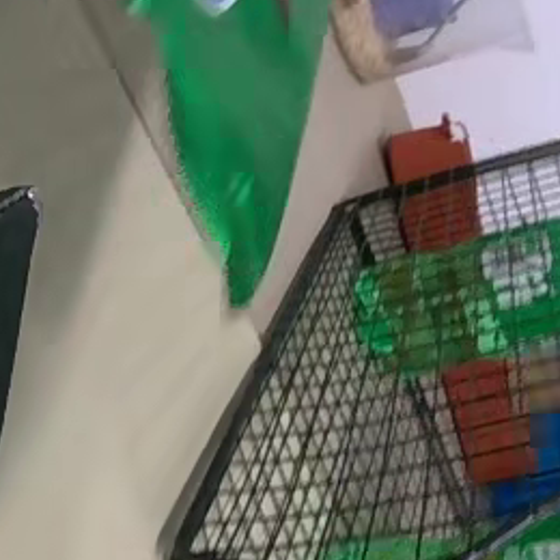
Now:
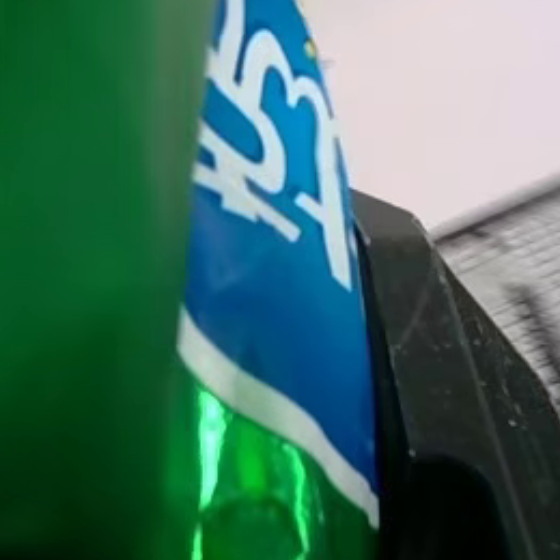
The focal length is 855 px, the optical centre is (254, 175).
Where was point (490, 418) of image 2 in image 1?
on the gripper
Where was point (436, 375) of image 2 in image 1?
on the gripper
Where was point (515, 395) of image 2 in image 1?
on the gripper
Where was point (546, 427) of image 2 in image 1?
on the gripper
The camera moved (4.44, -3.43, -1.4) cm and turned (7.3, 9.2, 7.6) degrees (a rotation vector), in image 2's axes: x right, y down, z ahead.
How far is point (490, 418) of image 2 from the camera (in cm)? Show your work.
In image 1: it moves with the camera, so can't triangulate
Estimated depth ≈ 7.0 cm
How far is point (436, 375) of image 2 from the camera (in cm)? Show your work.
In image 1: it moves with the camera, so can't triangulate
Estimated depth ≈ 7.3 cm
